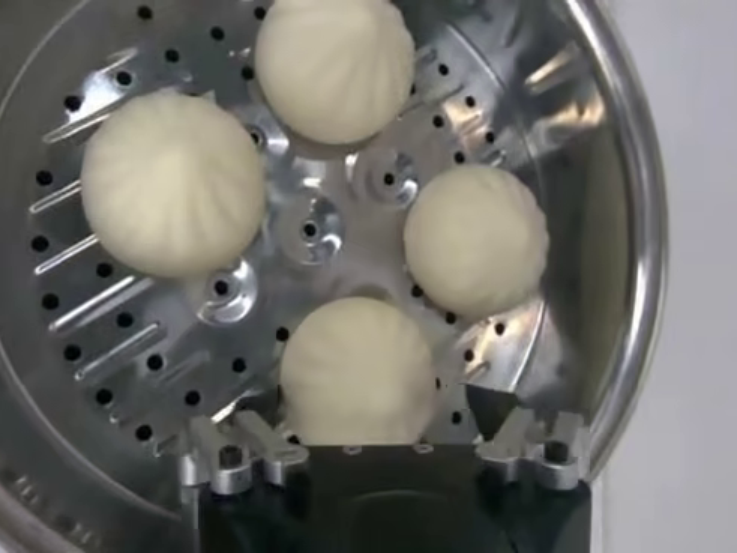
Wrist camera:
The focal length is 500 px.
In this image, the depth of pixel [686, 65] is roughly 39 cm.
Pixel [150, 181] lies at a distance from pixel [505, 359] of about 19 cm.
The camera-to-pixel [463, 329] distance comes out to 25 cm.
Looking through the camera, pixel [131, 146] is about 18 cm away.
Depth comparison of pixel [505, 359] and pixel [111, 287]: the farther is pixel [505, 359].
